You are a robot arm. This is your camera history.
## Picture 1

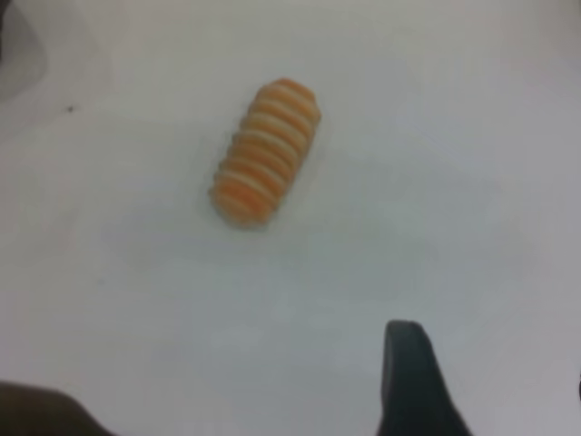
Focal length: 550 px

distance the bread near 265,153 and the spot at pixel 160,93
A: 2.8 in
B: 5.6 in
B
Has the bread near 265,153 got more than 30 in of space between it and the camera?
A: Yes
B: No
B
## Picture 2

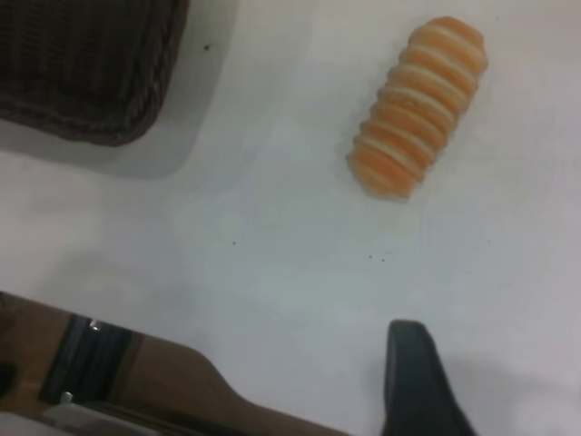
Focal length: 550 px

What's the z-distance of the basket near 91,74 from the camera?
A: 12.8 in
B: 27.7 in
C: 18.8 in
C
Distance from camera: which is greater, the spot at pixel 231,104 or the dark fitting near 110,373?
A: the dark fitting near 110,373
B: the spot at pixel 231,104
A
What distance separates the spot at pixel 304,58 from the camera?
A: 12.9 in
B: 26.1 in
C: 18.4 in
C
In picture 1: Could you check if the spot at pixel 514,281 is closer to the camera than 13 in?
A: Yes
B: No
B
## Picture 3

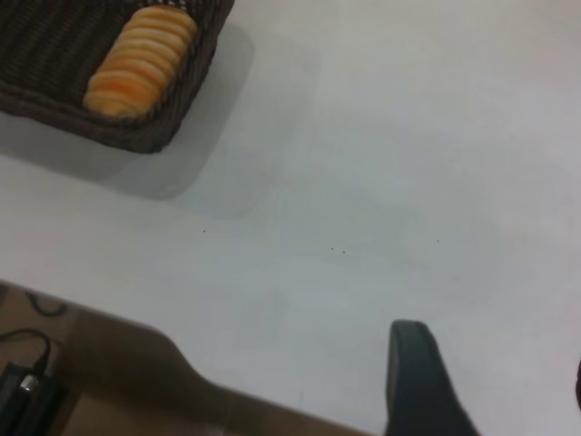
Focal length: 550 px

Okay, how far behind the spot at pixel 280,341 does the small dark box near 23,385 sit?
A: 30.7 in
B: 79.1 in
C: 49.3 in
A
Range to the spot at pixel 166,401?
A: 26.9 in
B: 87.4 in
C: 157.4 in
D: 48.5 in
D
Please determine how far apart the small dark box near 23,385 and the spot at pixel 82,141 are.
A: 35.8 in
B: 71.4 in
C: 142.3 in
A
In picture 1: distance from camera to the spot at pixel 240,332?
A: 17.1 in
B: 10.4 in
A
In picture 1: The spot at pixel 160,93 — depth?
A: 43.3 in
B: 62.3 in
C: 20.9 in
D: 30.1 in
C
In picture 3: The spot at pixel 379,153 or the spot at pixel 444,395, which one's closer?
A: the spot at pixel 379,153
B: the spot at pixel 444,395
B
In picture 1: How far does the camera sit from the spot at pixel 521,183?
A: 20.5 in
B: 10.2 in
A
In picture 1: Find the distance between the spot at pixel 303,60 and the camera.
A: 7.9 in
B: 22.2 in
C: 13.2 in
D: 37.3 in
B
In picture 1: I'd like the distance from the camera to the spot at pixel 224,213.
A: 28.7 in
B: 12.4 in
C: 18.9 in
C
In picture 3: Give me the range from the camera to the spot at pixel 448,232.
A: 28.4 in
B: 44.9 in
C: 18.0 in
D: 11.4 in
C
